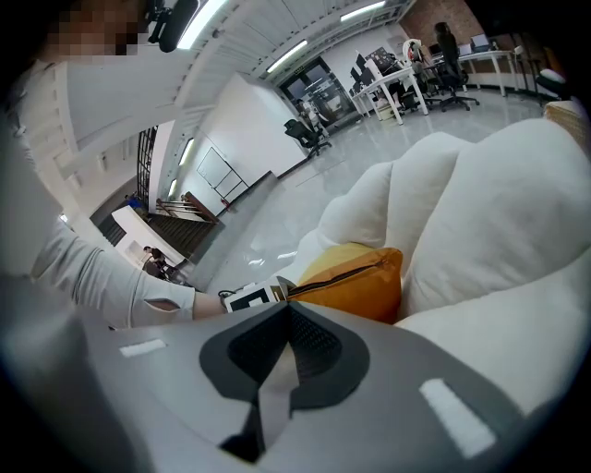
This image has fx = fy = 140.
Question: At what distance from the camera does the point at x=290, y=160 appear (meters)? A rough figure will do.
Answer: Depth: 3.30 m.

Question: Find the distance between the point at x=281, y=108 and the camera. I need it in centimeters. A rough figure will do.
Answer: 302 cm, roughly.

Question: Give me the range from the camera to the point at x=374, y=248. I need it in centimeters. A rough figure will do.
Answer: That's 42 cm.

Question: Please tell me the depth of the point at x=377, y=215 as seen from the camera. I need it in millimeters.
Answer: The point at x=377, y=215 sits about 390 mm away.

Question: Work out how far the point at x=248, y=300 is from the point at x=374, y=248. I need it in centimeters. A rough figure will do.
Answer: Estimated: 42 cm.

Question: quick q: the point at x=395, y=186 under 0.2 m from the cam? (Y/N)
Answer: N.

